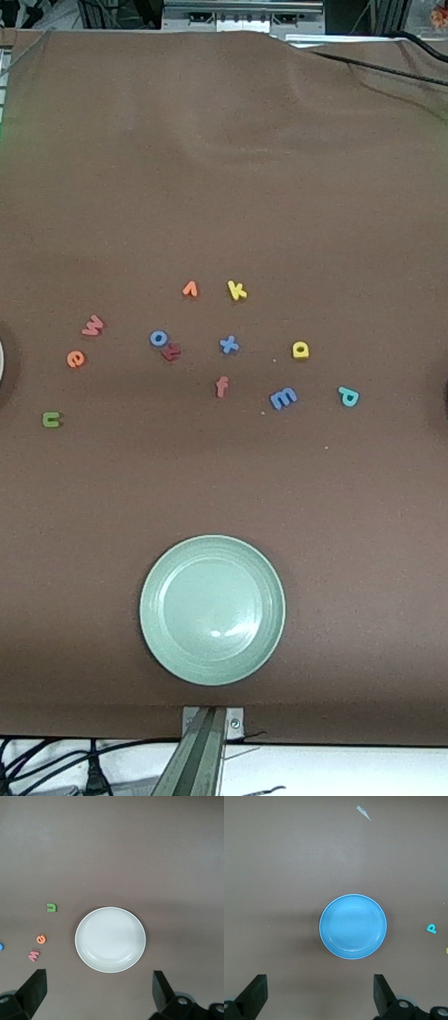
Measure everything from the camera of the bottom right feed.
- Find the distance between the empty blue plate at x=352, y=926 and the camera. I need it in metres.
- 0.54 metres
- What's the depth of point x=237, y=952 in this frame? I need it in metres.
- 0.55 metres
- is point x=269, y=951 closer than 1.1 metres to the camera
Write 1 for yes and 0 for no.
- 1
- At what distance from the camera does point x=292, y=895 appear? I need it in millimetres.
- 530 millimetres
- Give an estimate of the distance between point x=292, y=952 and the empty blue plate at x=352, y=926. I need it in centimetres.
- 20 centimetres
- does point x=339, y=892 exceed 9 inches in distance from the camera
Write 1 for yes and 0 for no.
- 1
